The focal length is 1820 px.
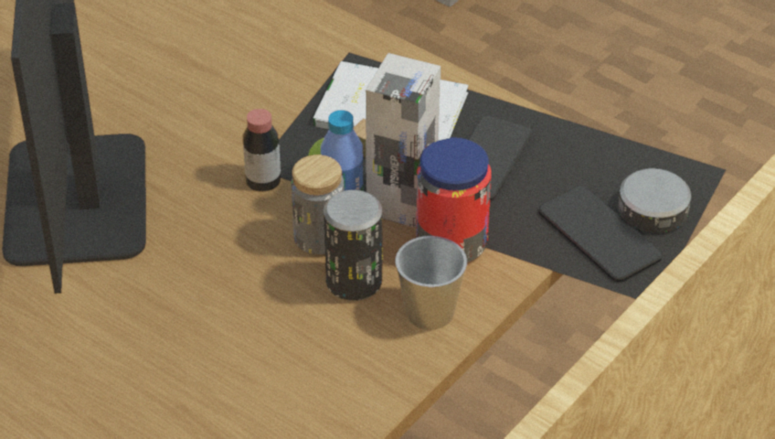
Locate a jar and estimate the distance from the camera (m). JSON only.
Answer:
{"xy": [454, 194], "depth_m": 2.070}

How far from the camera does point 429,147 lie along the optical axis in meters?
2.10

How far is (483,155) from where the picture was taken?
2090 millimetres

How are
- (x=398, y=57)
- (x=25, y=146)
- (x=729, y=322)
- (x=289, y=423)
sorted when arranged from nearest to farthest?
(x=729, y=322) → (x=289, y=423) → (x=398, y=57) → (x=25, y=146)

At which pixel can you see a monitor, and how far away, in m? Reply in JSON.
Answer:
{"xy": [49, 130], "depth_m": 1.959}

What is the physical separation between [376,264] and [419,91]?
205 millimetres

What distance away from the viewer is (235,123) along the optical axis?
7.667 ft

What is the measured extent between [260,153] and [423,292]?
30.7cm

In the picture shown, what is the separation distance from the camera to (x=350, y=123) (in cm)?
211.0

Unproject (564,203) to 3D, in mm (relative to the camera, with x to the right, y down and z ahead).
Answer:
(215, -19, 2218)

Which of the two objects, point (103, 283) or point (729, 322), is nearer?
point (729, 322)

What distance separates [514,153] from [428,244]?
263mm

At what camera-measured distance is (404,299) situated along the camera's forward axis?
2.07 m

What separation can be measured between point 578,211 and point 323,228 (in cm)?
31.6

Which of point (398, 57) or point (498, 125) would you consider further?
point (498, 125)

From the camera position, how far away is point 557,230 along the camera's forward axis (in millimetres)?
2192

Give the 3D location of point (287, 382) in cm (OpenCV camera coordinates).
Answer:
(-11.1, 18.1, 202.3)

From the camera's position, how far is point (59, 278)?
1.96 metres

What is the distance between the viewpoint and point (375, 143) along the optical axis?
6.983 ft
